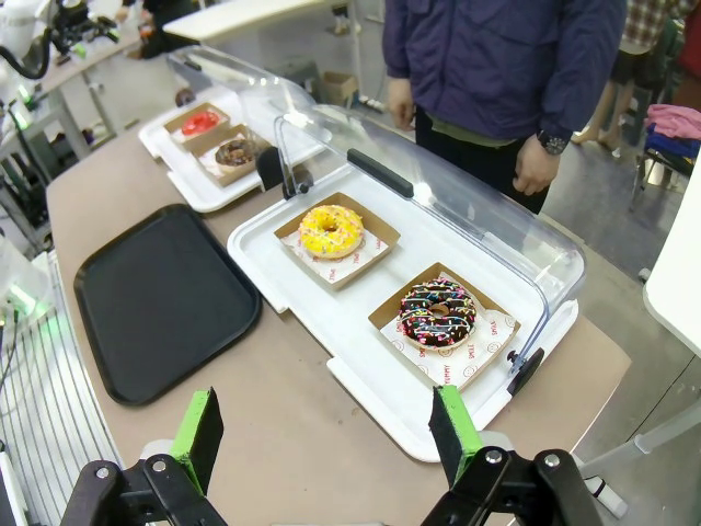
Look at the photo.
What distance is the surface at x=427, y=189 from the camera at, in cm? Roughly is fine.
The surface at x=427, y=189 sits about 37cm away.
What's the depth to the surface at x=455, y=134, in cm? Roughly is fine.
About 80cm.
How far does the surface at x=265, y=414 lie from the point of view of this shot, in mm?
451mm or so.
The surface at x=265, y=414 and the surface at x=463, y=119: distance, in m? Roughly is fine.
It comes to 0.62m.
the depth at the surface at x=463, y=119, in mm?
Depth: 708mm.
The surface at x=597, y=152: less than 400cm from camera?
yes
